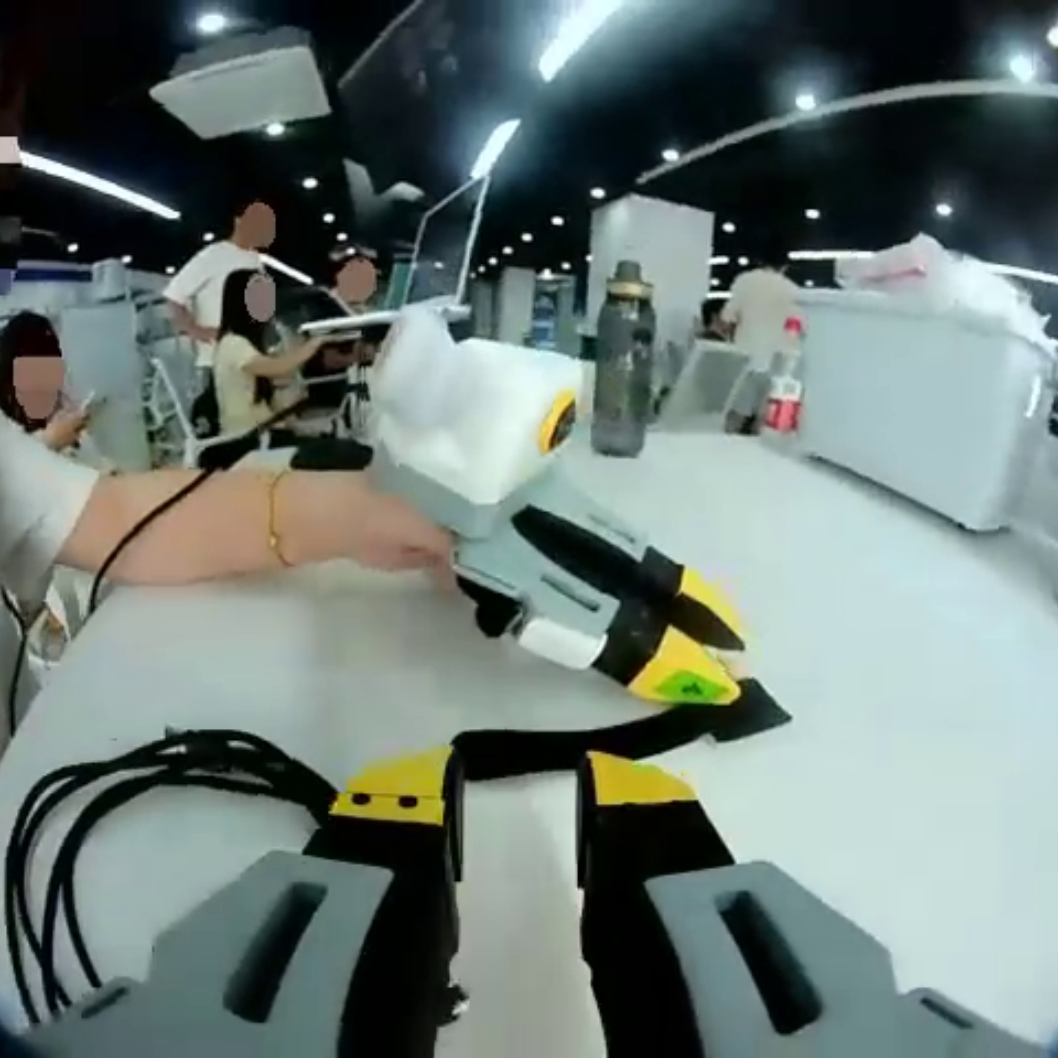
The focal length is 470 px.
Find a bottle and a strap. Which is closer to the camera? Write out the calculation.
Bottle: at (620, 364), depth ~ 53.6 cm
Strap: at (682, 724), depth ~ 17.6 cm
Comparison: 17.6 < 53.6
Closer: strap
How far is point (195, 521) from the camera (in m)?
0.237
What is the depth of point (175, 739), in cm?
12.8
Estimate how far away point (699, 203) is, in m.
3.809
